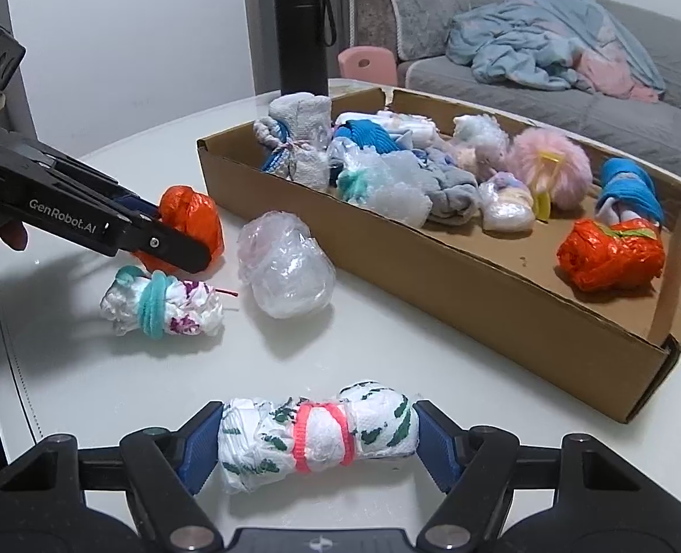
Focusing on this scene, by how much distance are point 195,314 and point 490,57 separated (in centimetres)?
130.5

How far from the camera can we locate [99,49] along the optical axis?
3.473 feet

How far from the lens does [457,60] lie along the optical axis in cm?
131.3

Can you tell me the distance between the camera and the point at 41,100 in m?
0.982

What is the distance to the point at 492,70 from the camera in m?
1.132

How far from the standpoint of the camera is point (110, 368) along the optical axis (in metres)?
0.186

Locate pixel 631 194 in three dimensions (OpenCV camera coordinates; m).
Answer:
(0.189, -0.057, 0.231)

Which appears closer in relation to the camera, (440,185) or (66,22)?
(440,185)

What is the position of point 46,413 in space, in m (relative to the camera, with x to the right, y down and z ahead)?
(-0.137, 0.062, 0.160)

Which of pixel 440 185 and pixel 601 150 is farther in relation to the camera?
pixel 601 150

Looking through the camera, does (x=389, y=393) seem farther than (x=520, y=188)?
No

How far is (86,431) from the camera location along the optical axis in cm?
15.3

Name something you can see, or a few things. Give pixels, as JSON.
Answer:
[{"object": "pink band", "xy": [302, 438]}]

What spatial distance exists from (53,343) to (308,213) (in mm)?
160

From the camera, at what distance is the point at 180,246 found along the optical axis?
8.14 inches

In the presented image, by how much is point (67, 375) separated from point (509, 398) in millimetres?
208

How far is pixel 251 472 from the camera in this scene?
116mm

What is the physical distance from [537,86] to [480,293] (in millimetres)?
1206
